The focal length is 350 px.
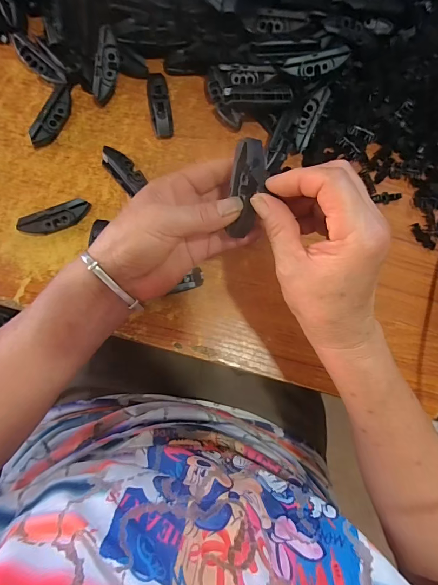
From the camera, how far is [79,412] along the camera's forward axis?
0.397 meters

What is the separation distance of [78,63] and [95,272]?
252 millimetres

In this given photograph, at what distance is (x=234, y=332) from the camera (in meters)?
0.364

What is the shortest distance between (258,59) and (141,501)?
0.403 metres

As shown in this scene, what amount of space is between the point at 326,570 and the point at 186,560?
0.272 feet

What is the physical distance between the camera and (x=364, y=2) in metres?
0.374

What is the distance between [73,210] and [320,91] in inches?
11.35

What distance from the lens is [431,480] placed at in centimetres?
24.8

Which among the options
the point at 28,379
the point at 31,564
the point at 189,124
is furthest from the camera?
the point at 189,124

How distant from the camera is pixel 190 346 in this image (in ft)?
1.168

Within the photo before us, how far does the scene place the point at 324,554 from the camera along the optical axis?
215mm

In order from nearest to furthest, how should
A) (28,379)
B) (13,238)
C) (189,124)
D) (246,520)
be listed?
(246,520), (28,379), (13,238), (189,124)

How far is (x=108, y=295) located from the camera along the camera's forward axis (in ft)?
0.847

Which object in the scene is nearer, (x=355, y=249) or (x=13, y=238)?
(x=355, y=249)

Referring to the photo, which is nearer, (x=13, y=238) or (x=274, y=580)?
(x=274, y=580)

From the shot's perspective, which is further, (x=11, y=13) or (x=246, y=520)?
(x=11, y=13)

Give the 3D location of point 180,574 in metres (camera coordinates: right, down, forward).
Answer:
(-0.021, 0.155, 0.191)

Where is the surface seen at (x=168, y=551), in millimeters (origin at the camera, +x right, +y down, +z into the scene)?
(-29, 149, 200)

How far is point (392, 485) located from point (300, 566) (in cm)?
9.7

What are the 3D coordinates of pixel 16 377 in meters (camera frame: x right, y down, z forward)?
(-0.144, 0.060, 0.246)

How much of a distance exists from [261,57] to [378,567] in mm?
436

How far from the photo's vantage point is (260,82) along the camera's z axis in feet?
1.186

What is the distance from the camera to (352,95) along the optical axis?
39.1 centimetres
